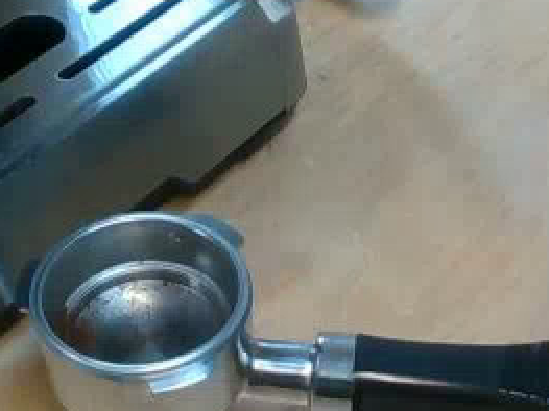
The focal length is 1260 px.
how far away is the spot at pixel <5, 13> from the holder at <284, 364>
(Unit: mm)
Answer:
163 millimeters.
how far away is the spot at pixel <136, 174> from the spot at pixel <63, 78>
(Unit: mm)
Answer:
38 millimeters.
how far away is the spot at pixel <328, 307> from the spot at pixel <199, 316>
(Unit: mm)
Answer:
82 millimeters.
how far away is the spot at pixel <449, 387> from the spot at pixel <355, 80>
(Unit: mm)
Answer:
204 millimeters.
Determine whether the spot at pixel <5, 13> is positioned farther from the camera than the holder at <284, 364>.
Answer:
Yes.
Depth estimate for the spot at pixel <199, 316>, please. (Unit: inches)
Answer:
14.4 inches.
